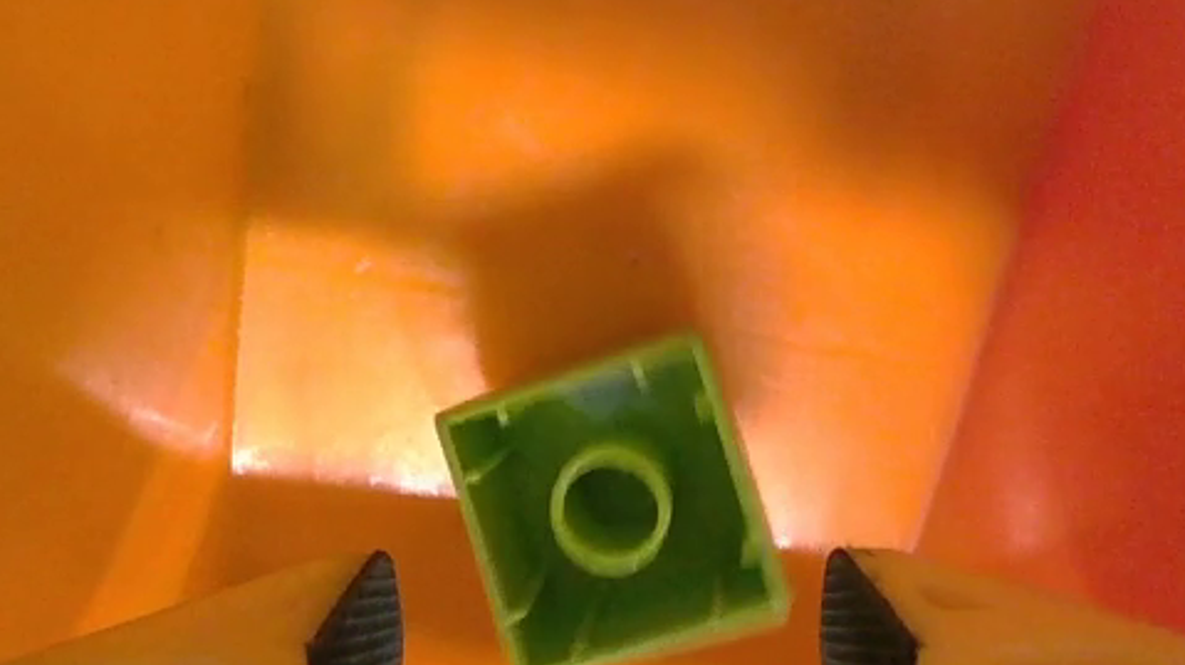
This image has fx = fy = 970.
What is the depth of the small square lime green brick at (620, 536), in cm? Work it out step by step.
Real size ≈ 3.3 cm
Edges: (569, 374), (656, 650)
Size in the image = √((656 − 569)² + (650 − 374)²) = 289 px
Depth = focal length × real size / size in the image = 970 × 3.3 / 289 = 11.1 cm
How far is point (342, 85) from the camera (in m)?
0.115
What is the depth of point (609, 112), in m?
0.117
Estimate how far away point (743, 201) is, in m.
0.121
